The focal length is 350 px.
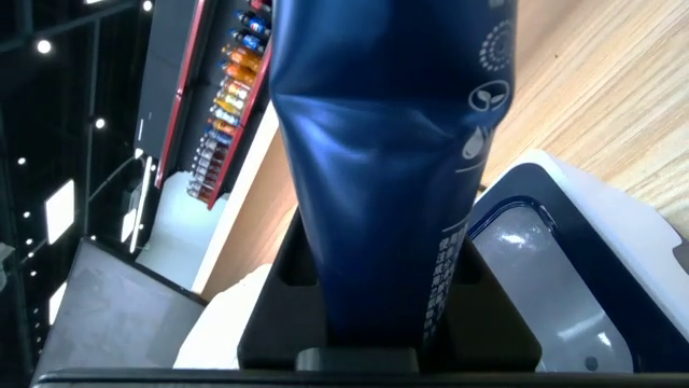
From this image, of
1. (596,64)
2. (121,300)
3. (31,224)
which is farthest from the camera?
(31,224)

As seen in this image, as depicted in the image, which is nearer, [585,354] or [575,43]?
[585,354]

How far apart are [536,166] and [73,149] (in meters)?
3.589

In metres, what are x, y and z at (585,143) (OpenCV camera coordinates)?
(0.136, -0.027, 0.198)

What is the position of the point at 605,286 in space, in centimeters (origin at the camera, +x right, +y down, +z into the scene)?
(6.9, 2.5, 9.3)

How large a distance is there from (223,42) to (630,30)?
1.801 m

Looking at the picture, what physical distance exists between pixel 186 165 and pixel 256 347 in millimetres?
2259

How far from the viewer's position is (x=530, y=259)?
11.6 centimetres

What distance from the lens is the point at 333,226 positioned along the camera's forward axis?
5.6 cm

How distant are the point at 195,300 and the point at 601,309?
23.51 inches

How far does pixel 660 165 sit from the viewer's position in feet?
0.511

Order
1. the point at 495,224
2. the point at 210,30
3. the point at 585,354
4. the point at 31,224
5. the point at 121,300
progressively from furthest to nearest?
the point at 31,224 → the point at 210,30 → the point at 121,300 → the point at 495,224 → the point at 585,354

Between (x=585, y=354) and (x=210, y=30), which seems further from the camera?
(x=210, y=30)

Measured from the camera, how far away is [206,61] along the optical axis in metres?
1.763

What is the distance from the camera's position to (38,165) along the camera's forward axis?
104.10 inches

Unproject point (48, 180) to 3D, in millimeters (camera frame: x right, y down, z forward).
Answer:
(-2349, -89, 2778)

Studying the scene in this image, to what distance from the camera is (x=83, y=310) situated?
603 millimetres

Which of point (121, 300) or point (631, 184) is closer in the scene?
point (631, 184)

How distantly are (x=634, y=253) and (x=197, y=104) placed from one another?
2.044 m

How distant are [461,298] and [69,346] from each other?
810 millimetres

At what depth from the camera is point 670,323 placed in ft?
0.259

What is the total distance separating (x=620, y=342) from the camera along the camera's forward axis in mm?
85

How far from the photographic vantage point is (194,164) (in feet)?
6.497
